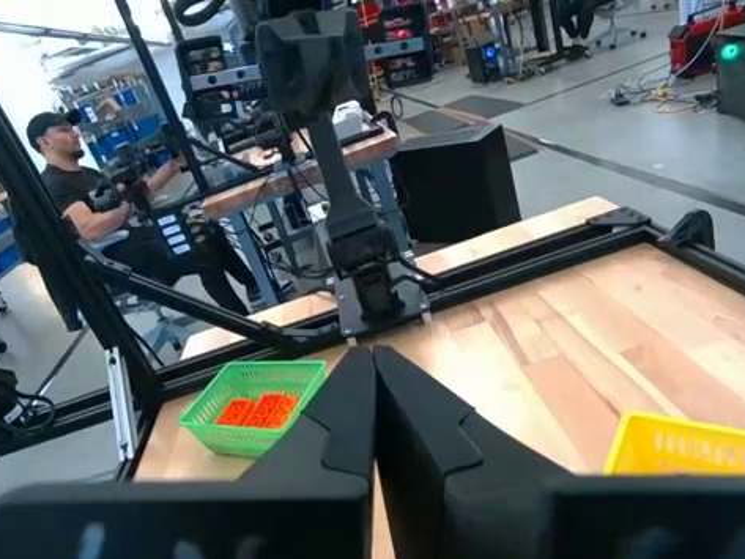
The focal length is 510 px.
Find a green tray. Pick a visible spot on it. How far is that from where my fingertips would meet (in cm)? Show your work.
Where the fingertips would meet: at (378, 365), depth ≈ 10.9 cm
Green tray: at (244, 443), depth ≈ 54.6 cm
Ahead = object depth − fingertip depth = 54.6 − 10.9 = 43.7 cm
Right of the fingertips ≈ -10.1 cm
Down from the fingertips ≈ 15.9 cm
Distance = √(ahead² + right² + down²) = √(43.7² + (-10.1)² + 15.9²) = 47.6 cm
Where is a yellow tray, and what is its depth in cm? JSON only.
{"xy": [717, 446], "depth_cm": 34.0}
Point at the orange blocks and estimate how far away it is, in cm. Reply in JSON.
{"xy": [255, 410], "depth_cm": 60.9}
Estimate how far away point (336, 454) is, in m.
0.061
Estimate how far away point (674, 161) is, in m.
2.731
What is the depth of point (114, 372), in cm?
68.8
